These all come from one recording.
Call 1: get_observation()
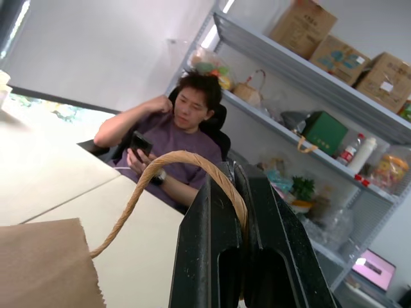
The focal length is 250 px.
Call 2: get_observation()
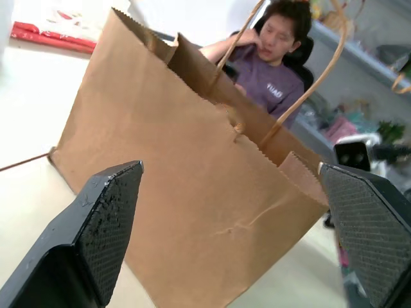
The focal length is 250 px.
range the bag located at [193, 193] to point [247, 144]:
51 mm
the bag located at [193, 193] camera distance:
175 mm
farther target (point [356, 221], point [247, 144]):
point [247, 144]
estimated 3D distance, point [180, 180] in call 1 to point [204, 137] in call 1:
239 mm
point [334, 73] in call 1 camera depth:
1402 mm
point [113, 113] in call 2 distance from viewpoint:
200 mm
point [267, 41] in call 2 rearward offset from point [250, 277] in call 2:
886 mm
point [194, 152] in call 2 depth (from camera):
171 mm
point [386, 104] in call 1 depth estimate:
1362 mm
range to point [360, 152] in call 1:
1420 mm
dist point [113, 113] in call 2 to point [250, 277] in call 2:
156 mm
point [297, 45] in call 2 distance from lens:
1082 mm
